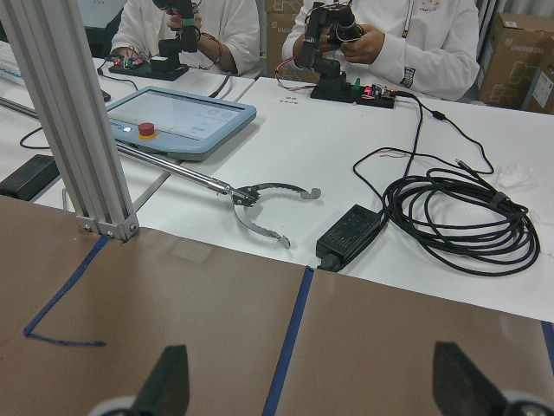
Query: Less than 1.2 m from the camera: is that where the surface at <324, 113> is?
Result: Yes
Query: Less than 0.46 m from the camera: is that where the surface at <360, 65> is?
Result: No
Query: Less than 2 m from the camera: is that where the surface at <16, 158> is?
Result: Yes
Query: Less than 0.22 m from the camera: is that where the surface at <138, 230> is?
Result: No
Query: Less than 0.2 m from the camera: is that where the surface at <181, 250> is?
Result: No
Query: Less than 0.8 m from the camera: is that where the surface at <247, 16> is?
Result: No
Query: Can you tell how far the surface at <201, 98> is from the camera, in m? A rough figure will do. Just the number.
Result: 0.88
